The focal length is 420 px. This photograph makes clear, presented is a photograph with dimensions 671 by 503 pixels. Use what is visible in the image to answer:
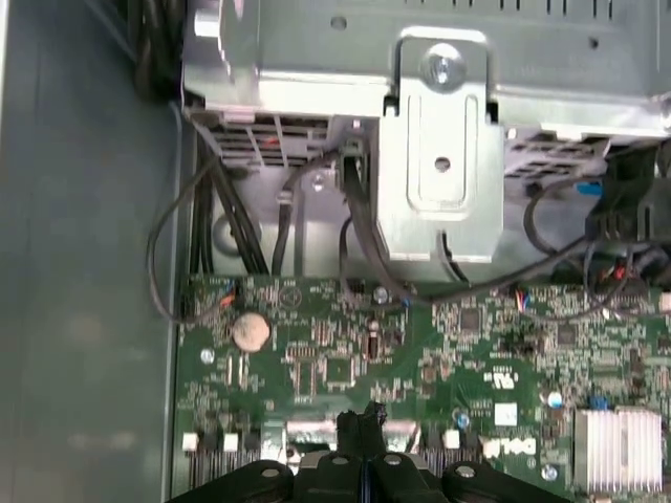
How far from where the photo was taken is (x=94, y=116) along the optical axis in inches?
5.51

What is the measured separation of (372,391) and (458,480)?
128 millimetres

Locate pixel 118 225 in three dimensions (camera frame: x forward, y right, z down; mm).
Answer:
(160, -84, -12)

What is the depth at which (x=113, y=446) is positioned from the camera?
0.523 ft

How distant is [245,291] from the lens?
0.230 m

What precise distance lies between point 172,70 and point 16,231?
8.7 centimetres

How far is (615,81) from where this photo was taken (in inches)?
6.36

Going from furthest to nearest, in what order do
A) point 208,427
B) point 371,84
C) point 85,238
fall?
1. point 208,427
2. point 371,84
3. point 85,238

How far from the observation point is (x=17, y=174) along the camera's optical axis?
0.104 m

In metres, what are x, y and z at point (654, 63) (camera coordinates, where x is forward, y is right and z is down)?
(0.161, 0.125, -0.076)

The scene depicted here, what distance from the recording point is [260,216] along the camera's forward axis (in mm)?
250

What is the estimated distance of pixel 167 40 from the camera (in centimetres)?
14.2

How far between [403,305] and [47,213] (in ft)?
0.571

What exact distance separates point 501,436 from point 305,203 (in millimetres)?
177

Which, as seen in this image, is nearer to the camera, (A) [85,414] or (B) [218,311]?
(A) [85,414]

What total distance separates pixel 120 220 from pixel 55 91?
54mm

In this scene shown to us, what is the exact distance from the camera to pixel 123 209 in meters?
0.163

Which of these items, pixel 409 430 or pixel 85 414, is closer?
pixel 85 414

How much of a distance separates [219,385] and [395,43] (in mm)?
188

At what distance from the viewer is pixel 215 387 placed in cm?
22.8

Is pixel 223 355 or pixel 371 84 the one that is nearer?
pixel 371 84

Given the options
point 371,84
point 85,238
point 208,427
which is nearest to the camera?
point 85,238

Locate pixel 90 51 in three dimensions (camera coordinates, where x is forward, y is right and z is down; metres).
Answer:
(0.136, -0.081, -0.068)
